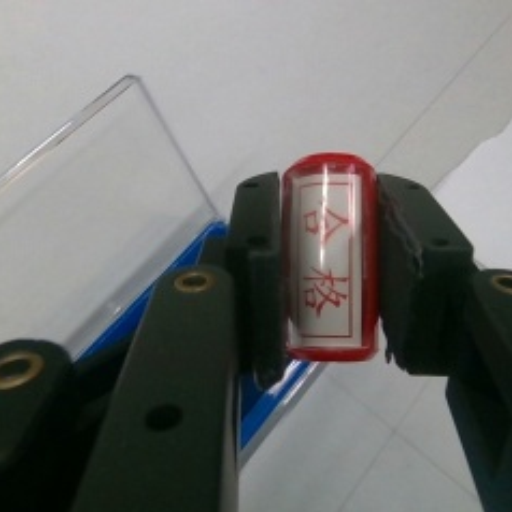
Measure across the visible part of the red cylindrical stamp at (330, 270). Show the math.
True size ≈ 4.4 cm
Edge pixels: (328, 153), (332, 360)
Size in the image = √((332 − 328)² + (360 − 153)²) = 207 px
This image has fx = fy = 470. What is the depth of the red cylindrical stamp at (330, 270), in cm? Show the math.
Depth = focal length × true size / size in the image = 470 × 4.4 / 207 = 10.0 cm
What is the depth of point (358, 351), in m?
0.10
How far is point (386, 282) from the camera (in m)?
0.10
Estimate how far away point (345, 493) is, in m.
0.21
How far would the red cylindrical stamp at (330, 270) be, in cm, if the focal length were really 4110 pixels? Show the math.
Depth = focal length × true size / size in the image = 4110 × 4.4 / 207 = 87.4 cm
